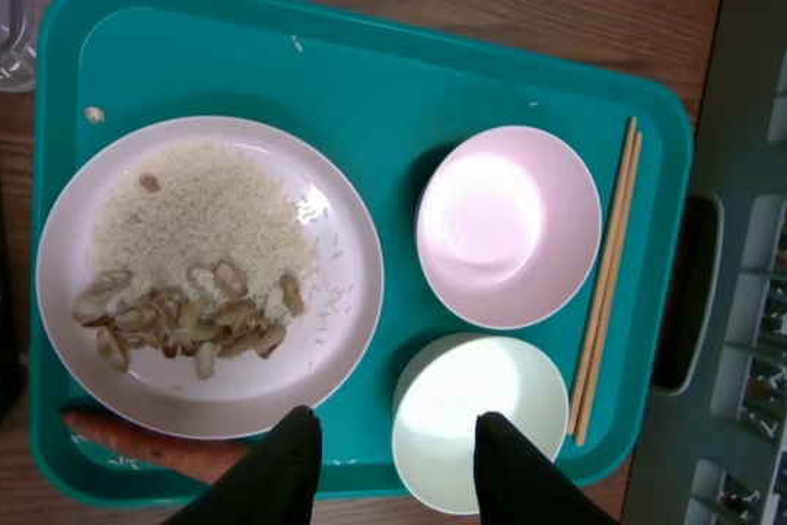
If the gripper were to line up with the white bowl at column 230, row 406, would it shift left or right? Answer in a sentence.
With respect to the fingers, the white bowl at column 230, row 406 is located on the left.
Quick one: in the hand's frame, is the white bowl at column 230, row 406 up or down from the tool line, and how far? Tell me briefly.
Move the gripper 13.8cm down.
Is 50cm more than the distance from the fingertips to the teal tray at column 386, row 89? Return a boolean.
True
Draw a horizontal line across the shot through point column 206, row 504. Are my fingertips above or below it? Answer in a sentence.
In the shot, the fingertips are above point column 206, row 504.
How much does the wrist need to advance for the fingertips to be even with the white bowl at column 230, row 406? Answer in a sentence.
Measured along the approach axis, the fingertips are short of the white bowl at column 230, row 406 by 15.5cm.
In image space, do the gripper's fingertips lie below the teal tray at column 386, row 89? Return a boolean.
True.
